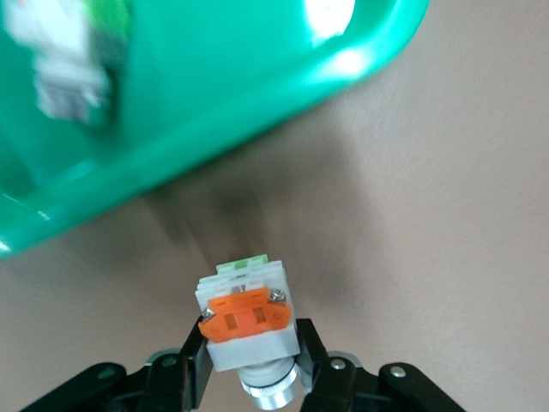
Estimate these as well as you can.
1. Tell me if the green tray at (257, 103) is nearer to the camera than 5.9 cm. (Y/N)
N
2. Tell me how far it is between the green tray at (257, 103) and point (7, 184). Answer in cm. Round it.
about 15 cm
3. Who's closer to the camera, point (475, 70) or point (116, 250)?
point (475, 70)
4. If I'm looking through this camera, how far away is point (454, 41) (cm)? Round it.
about 15 cm
